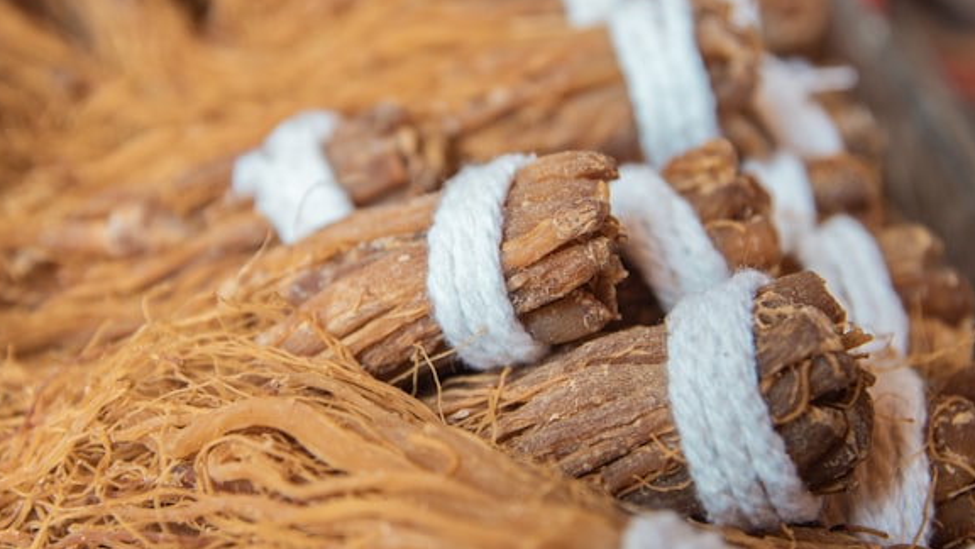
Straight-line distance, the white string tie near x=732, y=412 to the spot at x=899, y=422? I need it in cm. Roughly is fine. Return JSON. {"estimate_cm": 4}
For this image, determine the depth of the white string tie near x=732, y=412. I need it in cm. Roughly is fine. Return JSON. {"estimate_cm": 20}
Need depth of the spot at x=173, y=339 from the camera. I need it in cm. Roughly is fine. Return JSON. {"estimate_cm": 24}
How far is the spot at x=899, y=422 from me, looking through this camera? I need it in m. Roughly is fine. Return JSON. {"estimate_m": 0.22}
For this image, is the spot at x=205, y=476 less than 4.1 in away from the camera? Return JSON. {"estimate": false}
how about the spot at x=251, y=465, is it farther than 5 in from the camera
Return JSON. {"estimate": true}
